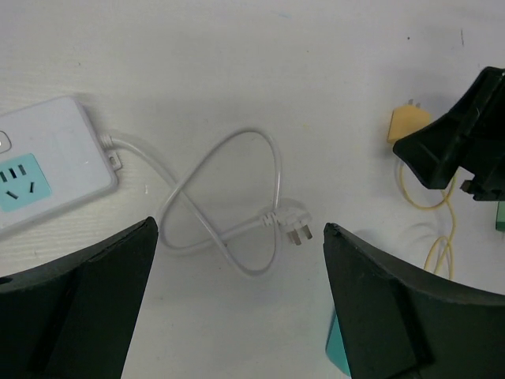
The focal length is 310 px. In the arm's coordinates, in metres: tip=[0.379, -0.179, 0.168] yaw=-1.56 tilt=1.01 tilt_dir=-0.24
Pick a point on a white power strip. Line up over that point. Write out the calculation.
White power strip: pixel (55, 165)
Where the gripper would land: (186, 221)
Gap right in the image ~ -0.104 m
Gap up in the image ~ 0.043 m
Image right, in the arm's axes = (cos(yaw), sin(yaw)) = (cos(-1.56), sin(-1.56)) = (0.011, -1.000)
Image up, in the arm's axes = (-sin(yaw), cos(yaw)) = (1.000, 0.011)
Move = gap right * image right + gap up * image up = -0.104 * (0.011, -1.000) + 0.043 * (1.000, 0.011) = (0.042, 0.104) m
Goal = tip + move = (0.379, -0.179) + (0.042, 0.104) = (0.421, -0.075) m
Distance to move = sqrt(0.042**2 + 0.104**2) = 0.112 m
Lined up already (within 0.02 m)? 0.112 >= 0.02, so no
